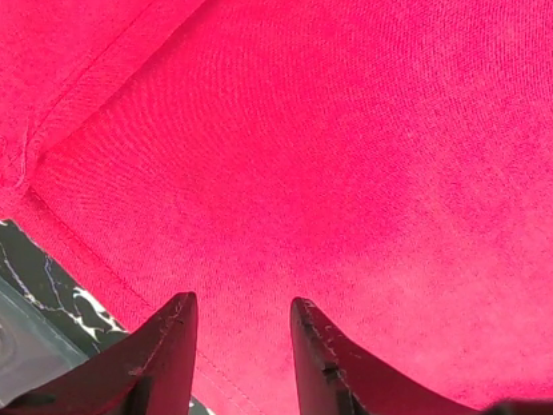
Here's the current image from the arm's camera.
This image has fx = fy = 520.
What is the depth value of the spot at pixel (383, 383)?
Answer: Roughly 85 mm.
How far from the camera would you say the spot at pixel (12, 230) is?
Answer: Roughly 195 mm.
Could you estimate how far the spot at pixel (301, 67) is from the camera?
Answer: Roughly 137 mm.
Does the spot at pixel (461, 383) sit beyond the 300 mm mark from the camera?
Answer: No.
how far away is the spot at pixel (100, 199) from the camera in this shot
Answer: Roughly 176 mm.
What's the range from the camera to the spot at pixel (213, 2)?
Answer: Roughly 133 mm.
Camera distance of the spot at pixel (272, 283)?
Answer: Roughly 179 mm.
